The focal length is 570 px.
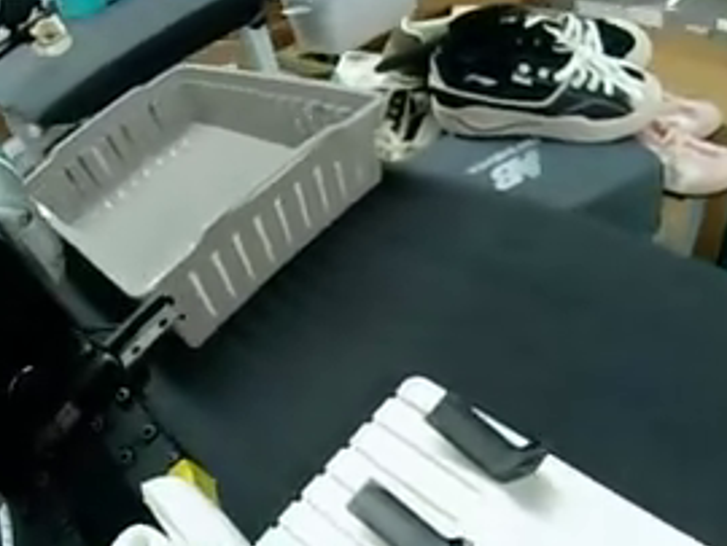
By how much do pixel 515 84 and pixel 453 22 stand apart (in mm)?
158

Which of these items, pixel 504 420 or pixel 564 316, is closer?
pixel 504 420

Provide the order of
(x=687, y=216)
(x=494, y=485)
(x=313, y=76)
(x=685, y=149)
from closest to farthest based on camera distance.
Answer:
1. (x=494, y=485)
2. (x=685, y=149)
3. (x=687, y=216)
4. (x=313, y=76)

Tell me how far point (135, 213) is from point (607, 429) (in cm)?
49.7

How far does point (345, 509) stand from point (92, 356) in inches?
6.26

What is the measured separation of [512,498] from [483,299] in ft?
0.473

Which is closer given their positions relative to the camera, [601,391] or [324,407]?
[601,391]

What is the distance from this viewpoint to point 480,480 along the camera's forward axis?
10.77 inches

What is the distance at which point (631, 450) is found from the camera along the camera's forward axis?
0.269 metres

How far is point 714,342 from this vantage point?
0.988 ft

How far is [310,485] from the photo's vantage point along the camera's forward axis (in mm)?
296

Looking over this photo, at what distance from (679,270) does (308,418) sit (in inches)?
10.53

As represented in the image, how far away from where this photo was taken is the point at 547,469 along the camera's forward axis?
0.268 m

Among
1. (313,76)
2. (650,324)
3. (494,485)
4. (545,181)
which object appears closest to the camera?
(494,485)

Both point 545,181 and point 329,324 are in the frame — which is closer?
point 329,324

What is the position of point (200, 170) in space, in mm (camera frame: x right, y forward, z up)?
(-175, 587, 112)

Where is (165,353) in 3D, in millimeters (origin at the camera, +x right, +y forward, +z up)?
(-151, 410, -56)

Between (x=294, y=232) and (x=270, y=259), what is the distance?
2.9 cm

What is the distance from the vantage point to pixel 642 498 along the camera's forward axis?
0.249 metres

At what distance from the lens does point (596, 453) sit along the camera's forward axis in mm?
274

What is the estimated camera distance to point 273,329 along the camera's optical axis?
1.304 ft

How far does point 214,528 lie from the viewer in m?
0.144

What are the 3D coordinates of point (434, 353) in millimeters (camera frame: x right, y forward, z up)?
(44, 347, -50)
